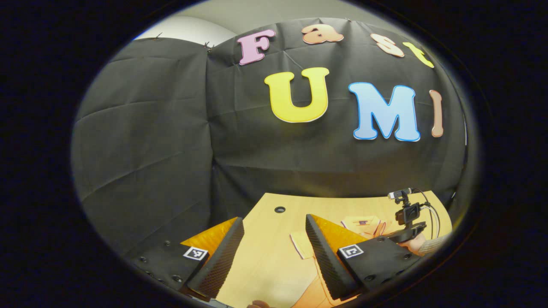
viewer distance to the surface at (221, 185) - 39 in
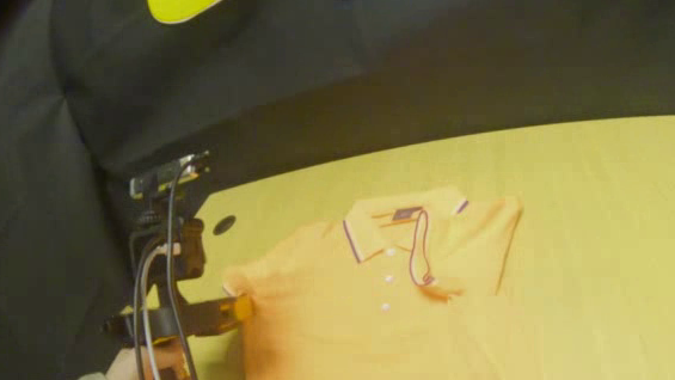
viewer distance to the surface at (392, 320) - 15 in
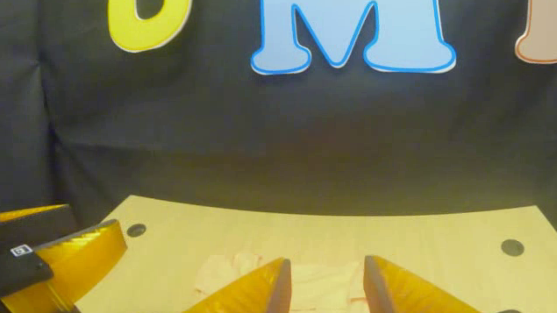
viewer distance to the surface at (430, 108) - 19 in
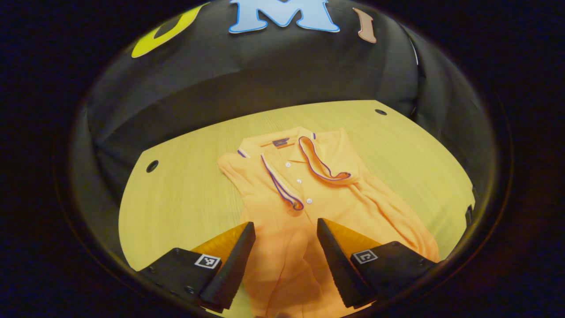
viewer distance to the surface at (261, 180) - 9 in
